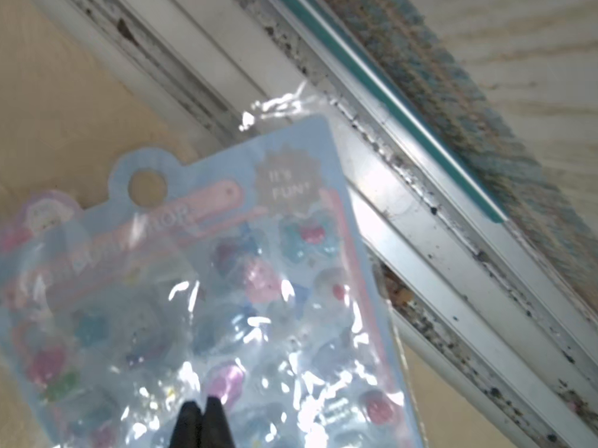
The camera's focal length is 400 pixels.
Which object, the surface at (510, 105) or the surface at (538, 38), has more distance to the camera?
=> The surface at (510, 105), I'd say.
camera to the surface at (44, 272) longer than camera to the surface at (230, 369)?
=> nope
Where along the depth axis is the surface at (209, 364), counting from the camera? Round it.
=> Estimated at 4 in.
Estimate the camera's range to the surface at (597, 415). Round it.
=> I'd estimate 9 in.
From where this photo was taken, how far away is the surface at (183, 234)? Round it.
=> 4 in, roughly.
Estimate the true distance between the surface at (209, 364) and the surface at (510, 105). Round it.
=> 4 in or so.
